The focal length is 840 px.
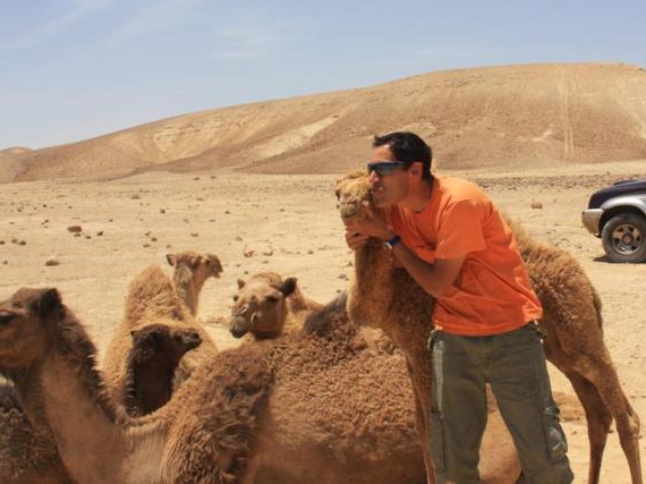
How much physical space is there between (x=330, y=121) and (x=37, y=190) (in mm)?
41993

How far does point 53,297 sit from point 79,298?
8.11 m

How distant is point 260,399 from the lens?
5315 millimetres

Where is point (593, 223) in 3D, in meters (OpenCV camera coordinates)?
(4.90, -0.33, 15.11)

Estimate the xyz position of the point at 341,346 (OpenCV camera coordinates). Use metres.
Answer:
(0.13, 0.70, 5.70)

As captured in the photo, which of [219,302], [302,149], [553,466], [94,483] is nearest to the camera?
[553,466]

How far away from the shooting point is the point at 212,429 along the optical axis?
5.07 m

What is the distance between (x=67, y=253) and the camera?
17752 mm

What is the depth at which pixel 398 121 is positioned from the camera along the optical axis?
6973 cm

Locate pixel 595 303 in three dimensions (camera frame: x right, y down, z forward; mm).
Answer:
(1743, 392, 5332)

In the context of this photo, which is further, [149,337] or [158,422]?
[149,337]

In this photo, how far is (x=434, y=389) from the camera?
4.25 m

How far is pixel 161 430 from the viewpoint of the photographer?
525 centimetres

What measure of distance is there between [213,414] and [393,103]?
7185cm

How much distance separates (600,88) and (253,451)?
2890 inches

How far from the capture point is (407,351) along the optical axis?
181 inches

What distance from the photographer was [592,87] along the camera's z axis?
73.2 meters

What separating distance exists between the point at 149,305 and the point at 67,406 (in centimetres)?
242

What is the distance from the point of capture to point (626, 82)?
75.3 meters

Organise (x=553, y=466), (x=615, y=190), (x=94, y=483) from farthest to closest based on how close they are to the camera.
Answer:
1. (x=615, y=190)
2. (x=94, y=483)
3. (x=553, y=466)

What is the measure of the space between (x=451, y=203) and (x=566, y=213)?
1952 cm

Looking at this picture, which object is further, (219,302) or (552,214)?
(552,214)

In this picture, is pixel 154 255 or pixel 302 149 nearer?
pixel 154 255
